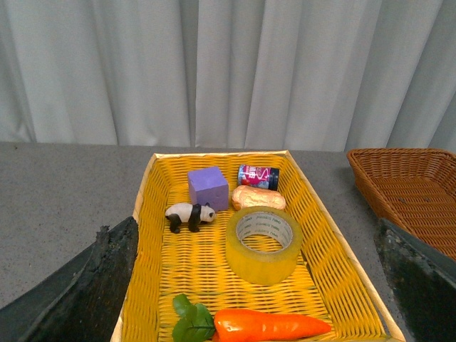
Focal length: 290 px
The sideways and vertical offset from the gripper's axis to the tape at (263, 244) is 2 in right and 10 in down.
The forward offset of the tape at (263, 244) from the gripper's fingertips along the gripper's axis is 10 in.
